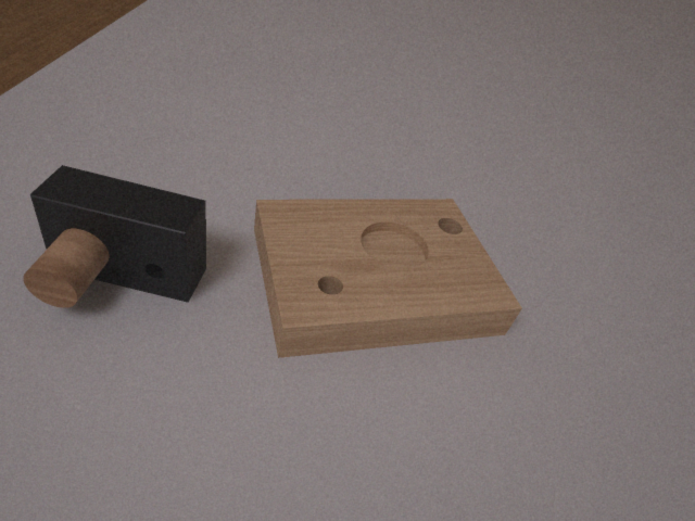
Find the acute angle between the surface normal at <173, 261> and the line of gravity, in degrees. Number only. 90
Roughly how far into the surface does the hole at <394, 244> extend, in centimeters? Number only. 0.6
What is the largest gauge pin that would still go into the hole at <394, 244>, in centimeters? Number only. 3.4
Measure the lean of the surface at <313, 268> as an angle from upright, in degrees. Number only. 90
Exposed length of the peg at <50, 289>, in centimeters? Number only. 2.4
